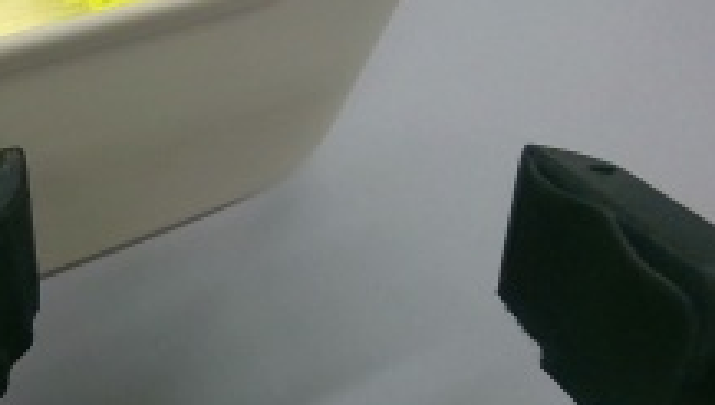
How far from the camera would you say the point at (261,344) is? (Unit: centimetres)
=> 16.1 centimetres or so.
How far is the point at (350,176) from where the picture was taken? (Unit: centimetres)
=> 19.2 centimetres.
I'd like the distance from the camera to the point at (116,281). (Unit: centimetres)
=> About 15.9 centimetres from the camera.
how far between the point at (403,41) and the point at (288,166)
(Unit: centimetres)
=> Straight line: 7.2 centimetres.
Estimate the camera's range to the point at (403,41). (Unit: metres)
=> Looks like 0.226 metres.
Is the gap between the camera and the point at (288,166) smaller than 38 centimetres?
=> Yes
